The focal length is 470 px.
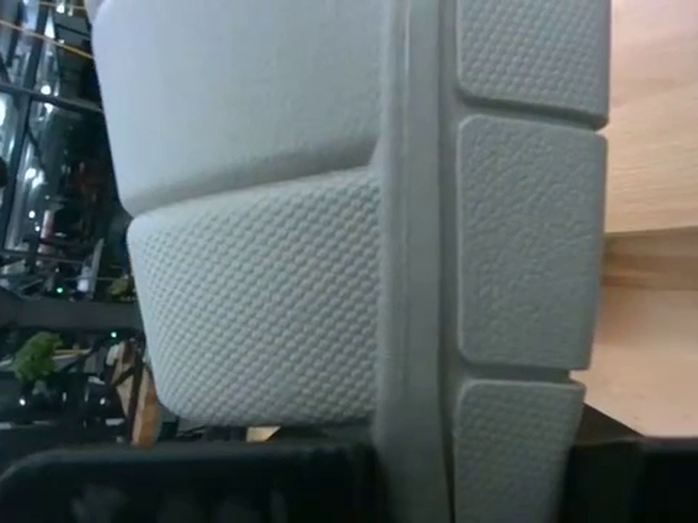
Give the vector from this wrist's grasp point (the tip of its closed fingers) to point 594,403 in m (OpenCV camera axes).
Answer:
(0.134, 0.071, 0.176)

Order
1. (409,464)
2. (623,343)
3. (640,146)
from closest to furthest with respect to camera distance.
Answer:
(409,464), (640,146), (623,343)

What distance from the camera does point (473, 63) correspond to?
0.06 m

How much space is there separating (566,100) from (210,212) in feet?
0.17

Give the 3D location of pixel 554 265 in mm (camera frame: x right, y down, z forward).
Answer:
(30, 1, 66)

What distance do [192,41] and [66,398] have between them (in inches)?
105.45

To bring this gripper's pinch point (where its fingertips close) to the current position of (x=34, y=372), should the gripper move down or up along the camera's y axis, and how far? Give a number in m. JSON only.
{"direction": "down", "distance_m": 0.500}

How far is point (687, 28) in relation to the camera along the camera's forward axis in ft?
0.72

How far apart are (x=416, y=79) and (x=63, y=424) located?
2702 mm

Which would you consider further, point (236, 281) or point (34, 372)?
point (34, 372)

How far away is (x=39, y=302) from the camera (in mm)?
664

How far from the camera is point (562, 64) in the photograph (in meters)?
0.06

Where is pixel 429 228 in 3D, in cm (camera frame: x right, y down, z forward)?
(1.1, -0.4, 6.4)

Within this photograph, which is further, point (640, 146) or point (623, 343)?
point (623, 343)

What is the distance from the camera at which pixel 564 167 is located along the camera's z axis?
65 millimetres

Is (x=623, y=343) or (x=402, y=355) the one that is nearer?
(x=402, y=355)

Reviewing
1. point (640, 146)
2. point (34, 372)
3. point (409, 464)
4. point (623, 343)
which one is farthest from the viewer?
point (34, 372)

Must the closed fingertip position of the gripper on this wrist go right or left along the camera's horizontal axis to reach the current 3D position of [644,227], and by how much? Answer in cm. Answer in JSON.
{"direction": "right", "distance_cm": 13.0}

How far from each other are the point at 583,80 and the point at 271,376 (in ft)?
0.20

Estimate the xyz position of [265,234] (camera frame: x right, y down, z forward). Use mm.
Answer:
(-12, -4, 68)

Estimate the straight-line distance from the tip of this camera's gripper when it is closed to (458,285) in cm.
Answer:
4.6

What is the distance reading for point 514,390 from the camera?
6.4cm

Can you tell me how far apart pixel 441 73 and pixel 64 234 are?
144.51 inches

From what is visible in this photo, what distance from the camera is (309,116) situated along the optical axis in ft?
0.22

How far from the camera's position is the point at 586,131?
0.07m

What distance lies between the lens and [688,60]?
218mm

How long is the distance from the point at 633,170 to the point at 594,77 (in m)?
0.21
